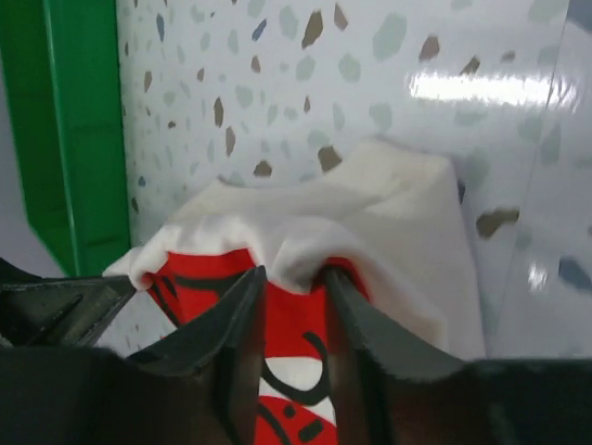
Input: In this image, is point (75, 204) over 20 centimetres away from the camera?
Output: Yes.
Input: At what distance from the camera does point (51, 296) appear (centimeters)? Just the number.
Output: 28.4
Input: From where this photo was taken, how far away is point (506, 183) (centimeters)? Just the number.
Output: 16.6
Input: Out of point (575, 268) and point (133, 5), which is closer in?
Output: point (575, 268)
